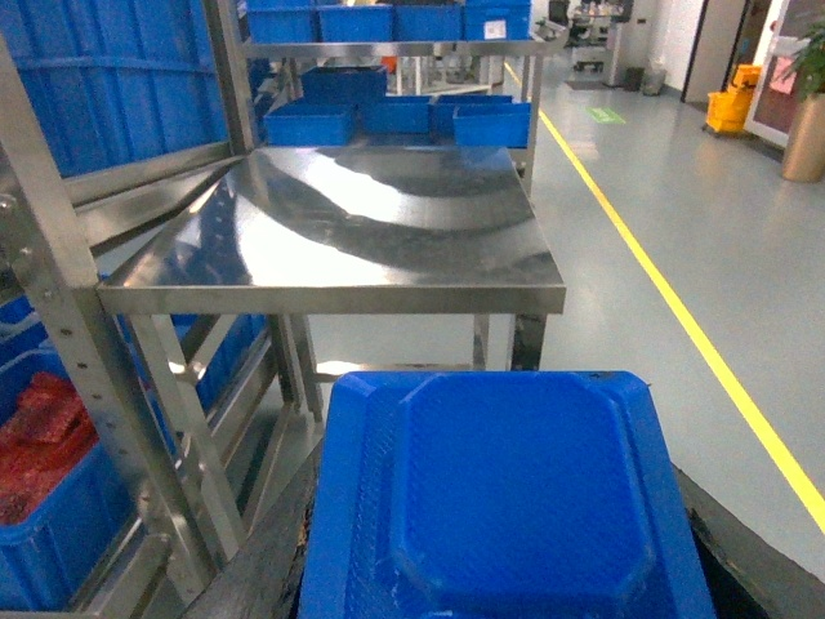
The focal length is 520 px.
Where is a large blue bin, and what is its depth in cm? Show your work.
Location: (503, 495)
Edge pixels: (316, 495), (679, 495)
Size in pixels = 679 - 316 = 363 px
Physical size: about 4.7 cm
Depth = focal length * physical size / size in pixels = 520 * 4.7 / 363 = 6.7 cm
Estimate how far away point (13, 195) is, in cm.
51.0
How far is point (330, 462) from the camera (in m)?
0.069
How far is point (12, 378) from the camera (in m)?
1.018
